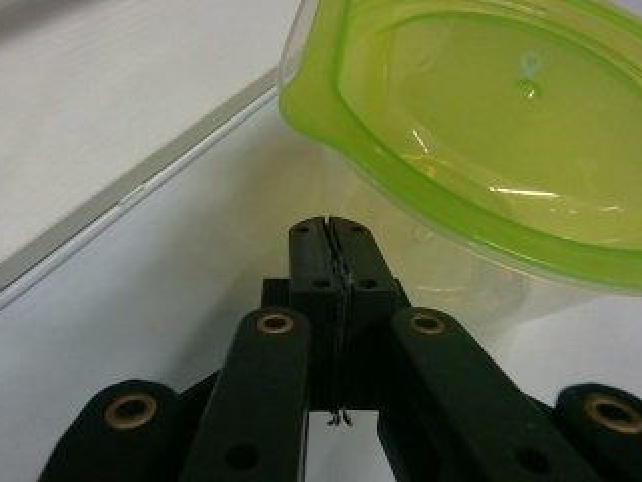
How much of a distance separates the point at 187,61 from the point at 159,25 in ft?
0.082

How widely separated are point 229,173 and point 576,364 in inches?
4.89

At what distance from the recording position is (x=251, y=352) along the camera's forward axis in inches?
2.55

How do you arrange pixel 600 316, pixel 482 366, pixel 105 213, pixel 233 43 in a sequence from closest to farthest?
pixel 482 366 < pixel 105 213 < pixel 600 316 < pixel 233 43

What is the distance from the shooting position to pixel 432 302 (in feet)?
0.446

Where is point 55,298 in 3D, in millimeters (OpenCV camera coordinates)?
(-73, 16, 113)

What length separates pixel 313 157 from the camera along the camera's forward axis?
162mm

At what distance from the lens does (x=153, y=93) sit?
146mm

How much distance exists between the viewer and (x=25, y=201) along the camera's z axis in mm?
113

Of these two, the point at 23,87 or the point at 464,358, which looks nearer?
the point at 464,358

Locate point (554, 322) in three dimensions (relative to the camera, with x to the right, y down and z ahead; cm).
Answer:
(7.3, 2.6, 14.3)

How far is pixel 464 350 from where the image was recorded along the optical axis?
68mm

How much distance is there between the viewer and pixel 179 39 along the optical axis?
16.5cm

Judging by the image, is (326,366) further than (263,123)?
No

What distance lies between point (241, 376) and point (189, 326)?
0.063m

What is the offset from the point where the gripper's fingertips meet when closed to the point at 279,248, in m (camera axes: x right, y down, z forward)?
(-0.013, -0.005, 0.023)

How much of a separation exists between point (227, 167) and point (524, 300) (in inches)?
4.13

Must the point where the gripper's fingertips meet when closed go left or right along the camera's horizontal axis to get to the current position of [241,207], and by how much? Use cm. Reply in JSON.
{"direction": "left", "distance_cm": 2.6}

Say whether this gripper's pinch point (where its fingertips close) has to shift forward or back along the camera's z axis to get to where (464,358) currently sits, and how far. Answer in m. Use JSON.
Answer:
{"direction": "back", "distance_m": 0.047}

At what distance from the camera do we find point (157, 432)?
0.052 metres

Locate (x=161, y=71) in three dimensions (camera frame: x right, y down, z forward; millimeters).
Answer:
(-58, -61, 153)

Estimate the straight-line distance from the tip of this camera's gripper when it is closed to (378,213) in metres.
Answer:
0.041

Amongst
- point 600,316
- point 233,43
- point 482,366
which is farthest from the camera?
point 233,43

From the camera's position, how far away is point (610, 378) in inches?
5.32

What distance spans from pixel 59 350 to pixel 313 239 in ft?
0.237

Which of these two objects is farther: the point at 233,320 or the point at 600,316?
the point at 600,316

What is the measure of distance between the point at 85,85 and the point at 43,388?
0.099 m
